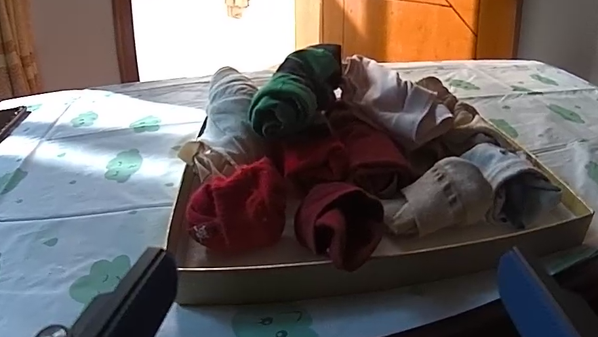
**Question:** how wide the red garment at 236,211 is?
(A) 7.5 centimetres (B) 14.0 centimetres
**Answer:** (A) 7.5 centimetres

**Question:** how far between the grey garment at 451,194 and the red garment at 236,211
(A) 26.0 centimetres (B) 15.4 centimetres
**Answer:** (B) 15.4 centimetres

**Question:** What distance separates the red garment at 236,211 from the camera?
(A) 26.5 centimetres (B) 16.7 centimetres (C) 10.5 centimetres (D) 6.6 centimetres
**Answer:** (A) 26.5 centimetres

